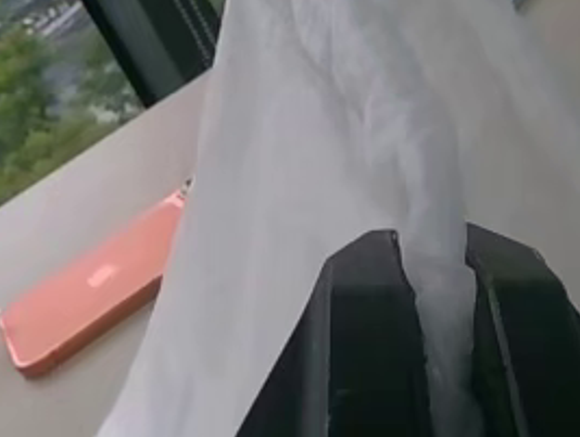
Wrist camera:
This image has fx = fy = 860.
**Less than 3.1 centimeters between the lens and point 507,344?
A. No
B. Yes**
A.

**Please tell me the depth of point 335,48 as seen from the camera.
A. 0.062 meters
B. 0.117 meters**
B.

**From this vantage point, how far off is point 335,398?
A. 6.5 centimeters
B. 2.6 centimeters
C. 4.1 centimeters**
A.

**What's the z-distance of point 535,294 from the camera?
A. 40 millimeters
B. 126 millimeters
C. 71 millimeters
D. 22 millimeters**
C.

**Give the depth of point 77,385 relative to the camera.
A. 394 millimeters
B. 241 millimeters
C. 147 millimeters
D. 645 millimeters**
A.

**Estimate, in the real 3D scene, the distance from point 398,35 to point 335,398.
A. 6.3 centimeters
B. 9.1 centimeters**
A.

